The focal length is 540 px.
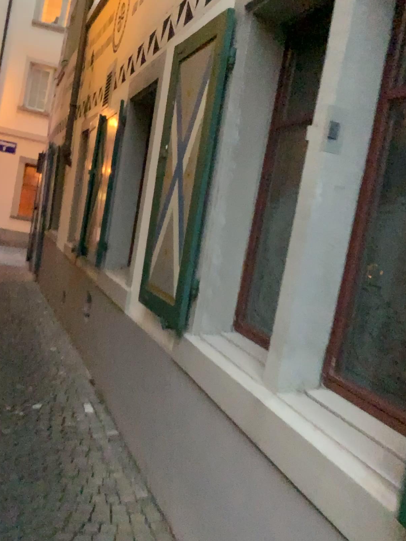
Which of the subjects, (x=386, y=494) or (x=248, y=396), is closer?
(x=386, y=494)

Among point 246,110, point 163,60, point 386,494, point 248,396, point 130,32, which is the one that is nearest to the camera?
point 386,494

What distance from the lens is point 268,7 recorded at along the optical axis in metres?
2.33

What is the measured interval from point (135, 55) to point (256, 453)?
3900 mm

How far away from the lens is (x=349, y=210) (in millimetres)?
1762

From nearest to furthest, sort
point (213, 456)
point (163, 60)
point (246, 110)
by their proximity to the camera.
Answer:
point (213, 456) → point (246, 110) → point (163, 60)

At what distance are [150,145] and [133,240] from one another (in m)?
1.05

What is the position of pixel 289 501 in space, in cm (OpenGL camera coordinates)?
(25, -67, -155)

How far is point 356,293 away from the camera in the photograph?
6.00 feet

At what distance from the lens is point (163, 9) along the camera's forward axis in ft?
13.6

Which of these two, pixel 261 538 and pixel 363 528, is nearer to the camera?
pixel 363 528

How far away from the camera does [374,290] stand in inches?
70.1

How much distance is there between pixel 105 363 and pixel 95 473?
1442 mm

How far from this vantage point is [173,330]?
2699 mm

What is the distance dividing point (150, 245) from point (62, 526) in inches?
60.1

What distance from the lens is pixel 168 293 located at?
2858 millimetres

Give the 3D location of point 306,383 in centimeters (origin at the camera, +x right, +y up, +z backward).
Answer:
(36, -39, -183)

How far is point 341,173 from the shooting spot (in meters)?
1.73

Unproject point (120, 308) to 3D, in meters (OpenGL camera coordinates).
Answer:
(-0.60, -0.28, -3.95)

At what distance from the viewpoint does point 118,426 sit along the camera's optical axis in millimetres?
3507

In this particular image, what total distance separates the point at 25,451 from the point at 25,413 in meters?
0.59

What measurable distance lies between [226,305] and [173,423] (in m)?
0.62

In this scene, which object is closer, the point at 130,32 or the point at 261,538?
the point at 261,538
